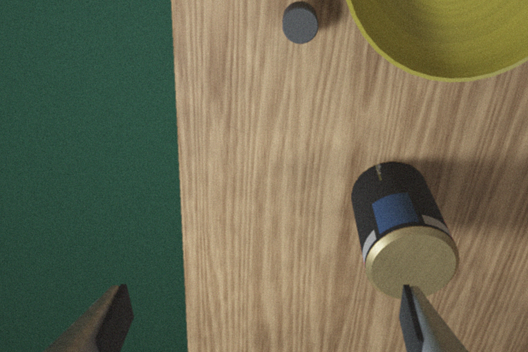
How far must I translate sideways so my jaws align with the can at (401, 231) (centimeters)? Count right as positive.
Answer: 8.4
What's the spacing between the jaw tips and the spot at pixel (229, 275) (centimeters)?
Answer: 40.0
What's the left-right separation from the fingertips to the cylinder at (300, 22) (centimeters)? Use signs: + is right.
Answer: 0.8
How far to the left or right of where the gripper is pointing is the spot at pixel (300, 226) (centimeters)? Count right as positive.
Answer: 0.7
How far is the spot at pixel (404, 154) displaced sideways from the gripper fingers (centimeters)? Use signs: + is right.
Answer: 10.5
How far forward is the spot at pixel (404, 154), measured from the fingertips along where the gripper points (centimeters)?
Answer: 30.0
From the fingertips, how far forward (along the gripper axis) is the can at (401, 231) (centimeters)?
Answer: 19.3
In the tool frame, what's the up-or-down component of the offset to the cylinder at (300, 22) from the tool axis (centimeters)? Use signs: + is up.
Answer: 1.2
